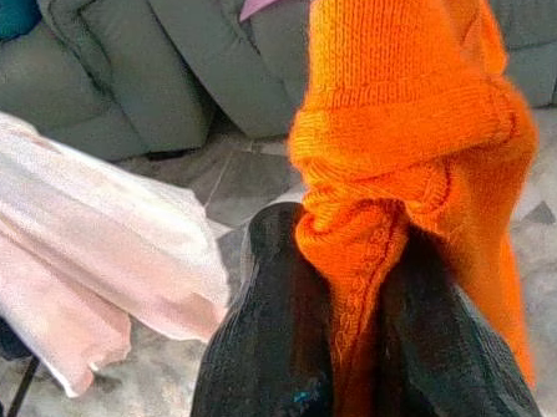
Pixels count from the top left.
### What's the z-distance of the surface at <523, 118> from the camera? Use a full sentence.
The surface at <523, 118> sits 6.4 centimeters from the camera.

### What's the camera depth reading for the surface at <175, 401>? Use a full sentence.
The depth at the surface at <175, 401> is 94.5 centimeters.

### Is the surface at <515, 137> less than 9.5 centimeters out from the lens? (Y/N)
Y

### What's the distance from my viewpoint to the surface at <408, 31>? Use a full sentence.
The camera is separated from the surface at <408, 31> by 6.0 centimeters.

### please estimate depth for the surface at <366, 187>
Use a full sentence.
In camera coordinates, the surface at <366, 187> has a depth of 6.3 centimeters.

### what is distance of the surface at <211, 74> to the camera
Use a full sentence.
In this image, the depth of the surface at <211, 74> is roughly 112.3 centimeters.

